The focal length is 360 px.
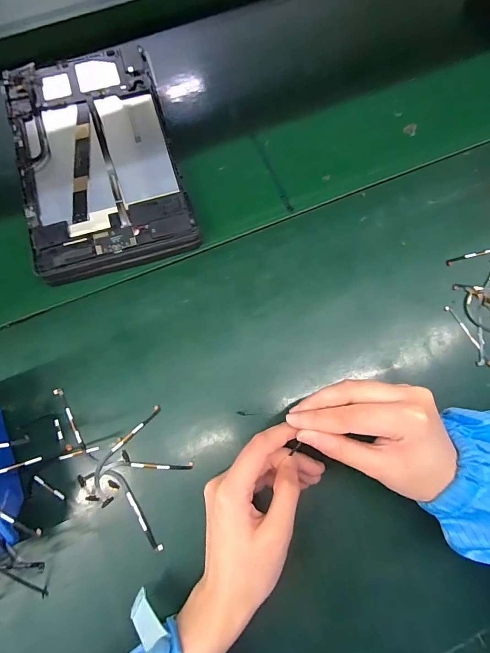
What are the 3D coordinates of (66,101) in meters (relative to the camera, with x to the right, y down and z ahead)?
(-0.187, -0.235, 0.380)

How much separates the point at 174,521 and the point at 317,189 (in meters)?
0.340

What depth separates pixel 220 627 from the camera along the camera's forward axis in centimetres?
23.2

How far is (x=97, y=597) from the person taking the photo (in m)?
0.280

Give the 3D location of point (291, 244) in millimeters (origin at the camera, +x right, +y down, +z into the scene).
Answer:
(45, -79, 354)

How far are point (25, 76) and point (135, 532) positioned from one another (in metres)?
0.461

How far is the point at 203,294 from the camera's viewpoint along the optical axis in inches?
13.50

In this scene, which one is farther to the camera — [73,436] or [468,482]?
[73,436]

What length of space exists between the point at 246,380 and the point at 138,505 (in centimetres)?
13.4

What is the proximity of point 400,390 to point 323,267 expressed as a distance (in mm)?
148

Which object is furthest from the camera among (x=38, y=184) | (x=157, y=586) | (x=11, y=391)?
(x=38, y=184)

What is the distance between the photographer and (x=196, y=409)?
318mm

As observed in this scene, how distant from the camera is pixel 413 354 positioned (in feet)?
1.087

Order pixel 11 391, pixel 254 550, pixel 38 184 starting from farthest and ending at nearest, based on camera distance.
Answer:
pixel 38 184, pixel 11 391, pixel 254 550

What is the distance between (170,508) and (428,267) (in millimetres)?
321

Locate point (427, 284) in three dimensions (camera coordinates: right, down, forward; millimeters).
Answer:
(176, -41, 352)

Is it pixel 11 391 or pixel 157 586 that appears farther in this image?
pixel 11 391

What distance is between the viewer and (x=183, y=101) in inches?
16.45

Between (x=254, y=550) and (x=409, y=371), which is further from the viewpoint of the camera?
(x=409, y=371)

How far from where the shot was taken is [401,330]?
0.338m

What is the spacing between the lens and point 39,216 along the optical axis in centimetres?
34.2

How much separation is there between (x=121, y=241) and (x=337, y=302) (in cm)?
20.7

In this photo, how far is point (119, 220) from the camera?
0.337 meters
